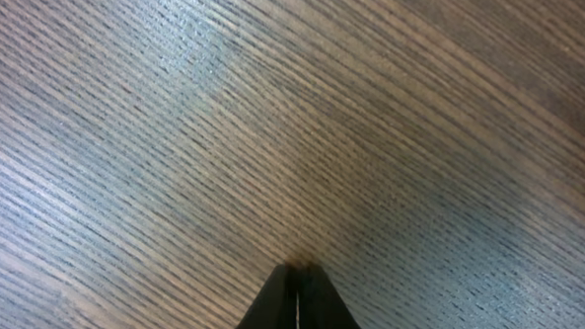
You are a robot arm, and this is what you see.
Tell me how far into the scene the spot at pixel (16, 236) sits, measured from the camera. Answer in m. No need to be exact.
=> About 0.10 meters from the camera.
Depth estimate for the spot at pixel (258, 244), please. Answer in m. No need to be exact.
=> That's 0.10 meters.
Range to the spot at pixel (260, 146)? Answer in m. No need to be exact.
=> Maybe 0.09 meters.
